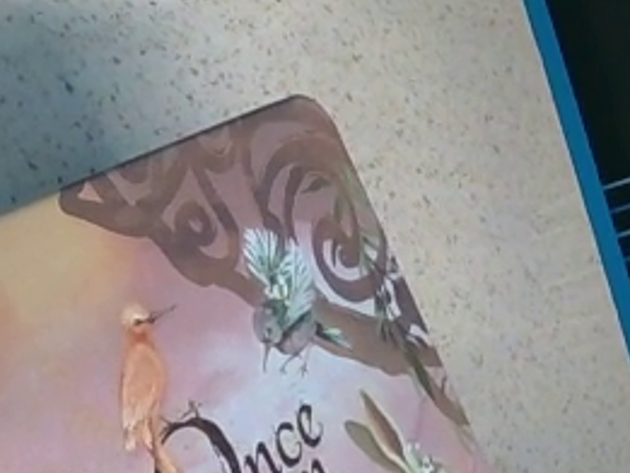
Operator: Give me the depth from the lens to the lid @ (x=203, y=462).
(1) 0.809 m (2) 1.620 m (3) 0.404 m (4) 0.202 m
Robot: 4
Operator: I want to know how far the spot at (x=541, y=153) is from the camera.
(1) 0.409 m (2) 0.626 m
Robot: 2
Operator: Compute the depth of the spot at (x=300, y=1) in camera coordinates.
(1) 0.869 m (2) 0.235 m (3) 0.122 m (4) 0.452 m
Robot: 4
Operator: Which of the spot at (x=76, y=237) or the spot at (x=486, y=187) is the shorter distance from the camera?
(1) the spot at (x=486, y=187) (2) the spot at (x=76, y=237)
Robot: 2
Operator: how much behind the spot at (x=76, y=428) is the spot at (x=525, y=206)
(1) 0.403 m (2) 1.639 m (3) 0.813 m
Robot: 1
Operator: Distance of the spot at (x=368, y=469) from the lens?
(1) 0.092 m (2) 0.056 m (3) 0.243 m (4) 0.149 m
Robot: 3
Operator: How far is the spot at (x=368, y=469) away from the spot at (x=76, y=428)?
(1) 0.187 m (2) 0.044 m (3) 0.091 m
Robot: 3
